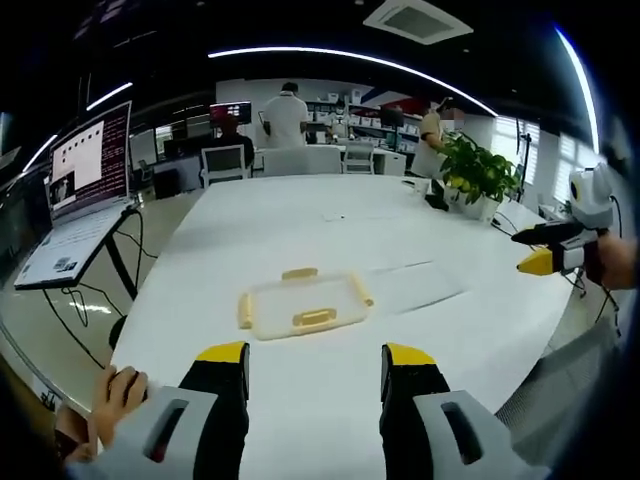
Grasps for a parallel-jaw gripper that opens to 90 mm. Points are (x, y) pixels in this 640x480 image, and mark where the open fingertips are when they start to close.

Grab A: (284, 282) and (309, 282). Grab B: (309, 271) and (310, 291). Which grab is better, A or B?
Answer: B

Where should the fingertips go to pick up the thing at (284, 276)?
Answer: [[276, 284], [322, 279]]

